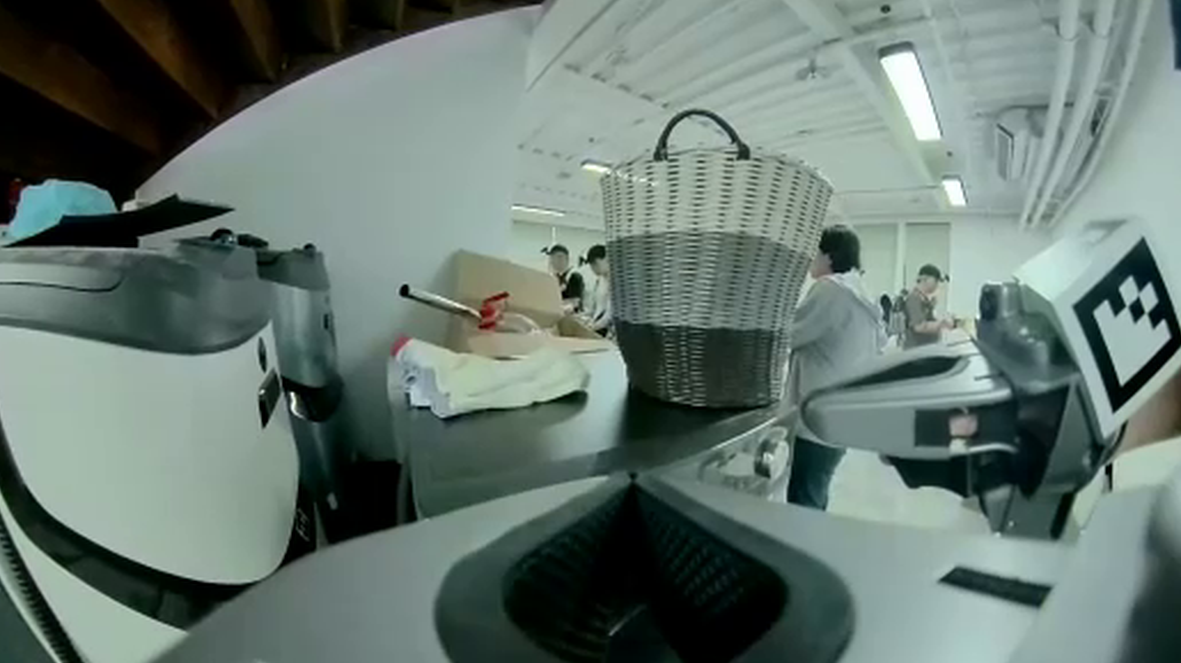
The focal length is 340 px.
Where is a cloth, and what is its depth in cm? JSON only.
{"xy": [452, 384], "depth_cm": 48.8}
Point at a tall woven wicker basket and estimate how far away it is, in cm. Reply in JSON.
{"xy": [712, 232], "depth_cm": 51.0}
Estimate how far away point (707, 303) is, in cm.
53.4
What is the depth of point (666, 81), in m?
2.481
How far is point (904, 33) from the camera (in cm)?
121.5
